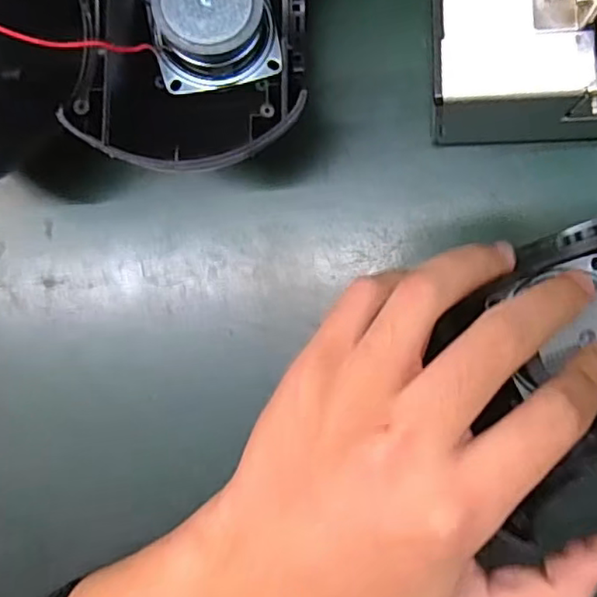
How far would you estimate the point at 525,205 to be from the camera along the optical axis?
26.2cm

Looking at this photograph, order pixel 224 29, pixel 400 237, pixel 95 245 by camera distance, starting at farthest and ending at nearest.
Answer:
pixel 95 245 > pixel 400 237 > pixel 224 29

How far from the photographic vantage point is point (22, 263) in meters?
0.31

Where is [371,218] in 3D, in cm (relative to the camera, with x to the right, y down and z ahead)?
(3.3, -3.7, 27.7)

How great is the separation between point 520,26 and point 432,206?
0.10 meters

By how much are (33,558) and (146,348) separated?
0.12m

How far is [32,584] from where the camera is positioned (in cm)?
32.3

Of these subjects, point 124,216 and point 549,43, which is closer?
point 549,43

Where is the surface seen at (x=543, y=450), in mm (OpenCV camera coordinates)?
(69, 43, 173)

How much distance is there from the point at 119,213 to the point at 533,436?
21.2cm

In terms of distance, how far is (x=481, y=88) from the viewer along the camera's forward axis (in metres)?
0.19

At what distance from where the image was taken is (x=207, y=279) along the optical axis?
0.963 feet

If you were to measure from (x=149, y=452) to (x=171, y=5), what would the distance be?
0.672ft

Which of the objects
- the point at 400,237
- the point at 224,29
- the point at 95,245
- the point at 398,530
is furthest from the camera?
the point at 95,245

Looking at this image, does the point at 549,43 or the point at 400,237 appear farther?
the point at 400,237

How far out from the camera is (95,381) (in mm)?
311

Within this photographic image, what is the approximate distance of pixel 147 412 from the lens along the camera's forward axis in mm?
309

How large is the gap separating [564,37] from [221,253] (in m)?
0.17

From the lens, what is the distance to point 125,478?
0.32m

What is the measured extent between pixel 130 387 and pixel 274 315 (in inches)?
3.18

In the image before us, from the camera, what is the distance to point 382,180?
0.28 metres

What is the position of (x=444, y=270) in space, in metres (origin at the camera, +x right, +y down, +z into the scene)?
(0.044, -0.008, 0.182)

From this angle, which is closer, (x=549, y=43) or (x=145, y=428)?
(x=549, y=43)
